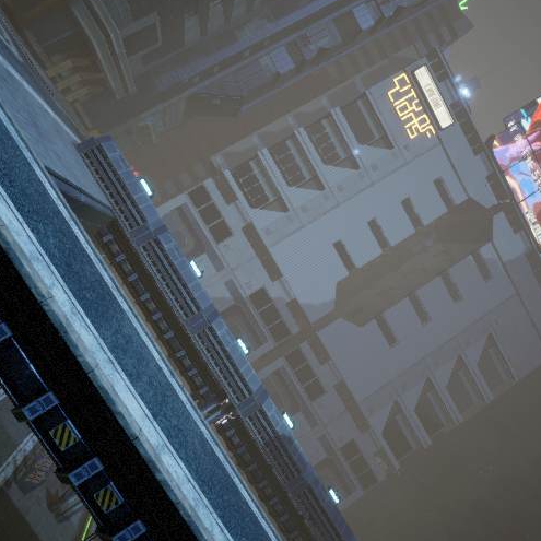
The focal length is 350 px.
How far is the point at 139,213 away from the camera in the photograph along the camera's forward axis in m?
19.4

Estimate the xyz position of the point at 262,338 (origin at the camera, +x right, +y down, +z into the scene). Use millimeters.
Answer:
(-1229, 9178, 47978)

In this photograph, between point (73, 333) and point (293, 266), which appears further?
point (293, 266)

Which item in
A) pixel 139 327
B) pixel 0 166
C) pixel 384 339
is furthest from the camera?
pixel 384 339

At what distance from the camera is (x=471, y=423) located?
201 feet

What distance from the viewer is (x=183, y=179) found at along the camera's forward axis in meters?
58.2

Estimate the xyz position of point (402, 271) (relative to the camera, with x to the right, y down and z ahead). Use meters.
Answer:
(22.62, 0.09, 62.98)

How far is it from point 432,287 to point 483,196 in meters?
16.1

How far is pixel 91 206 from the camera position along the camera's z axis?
14222mm

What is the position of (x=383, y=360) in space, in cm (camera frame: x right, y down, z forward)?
(1597, 1284, 5236)

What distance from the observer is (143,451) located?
17.4 ft

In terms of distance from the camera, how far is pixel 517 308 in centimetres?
5748

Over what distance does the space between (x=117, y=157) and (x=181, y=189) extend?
1639 inches

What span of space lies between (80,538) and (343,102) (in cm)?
5695

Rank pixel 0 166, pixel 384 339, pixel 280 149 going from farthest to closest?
1. pixel 384 339
2. pixel 280 149
3. pixel 0 166

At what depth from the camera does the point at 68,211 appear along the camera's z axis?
29.7 feet

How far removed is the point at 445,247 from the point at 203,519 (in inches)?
2573

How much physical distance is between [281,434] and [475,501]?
43.1 m

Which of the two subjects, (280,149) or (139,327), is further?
(280,149)

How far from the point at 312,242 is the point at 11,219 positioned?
44982 millimetres

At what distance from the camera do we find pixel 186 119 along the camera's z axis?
150 feet

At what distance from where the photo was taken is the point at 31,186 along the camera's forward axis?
713cm

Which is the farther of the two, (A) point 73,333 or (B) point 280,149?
(B) point 280,149
